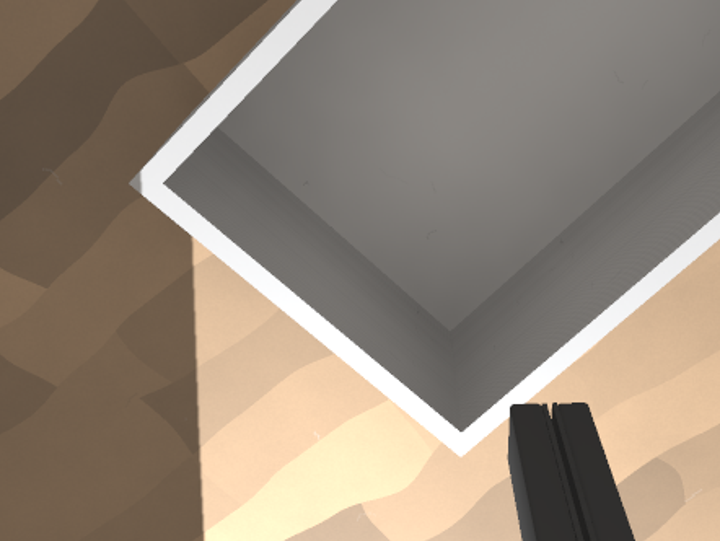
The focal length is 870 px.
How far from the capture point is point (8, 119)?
225mm

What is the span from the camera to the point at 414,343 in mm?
216

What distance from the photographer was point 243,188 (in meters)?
0.205

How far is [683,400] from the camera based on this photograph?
0.826ft

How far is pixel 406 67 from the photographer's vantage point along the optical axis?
0.211m

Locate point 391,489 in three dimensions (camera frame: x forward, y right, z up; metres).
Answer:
(0.269, 0.010, -0.066)

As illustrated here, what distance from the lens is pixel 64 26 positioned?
214mm

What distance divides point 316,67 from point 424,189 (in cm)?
4.1

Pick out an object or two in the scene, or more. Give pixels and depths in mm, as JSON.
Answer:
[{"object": "tray", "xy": [575, 67], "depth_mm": 209}]

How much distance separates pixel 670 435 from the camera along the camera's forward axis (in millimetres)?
257

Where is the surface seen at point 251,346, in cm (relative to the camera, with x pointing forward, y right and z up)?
(24.9, -3.0, -2.1)

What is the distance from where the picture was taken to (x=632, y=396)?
25.2cm
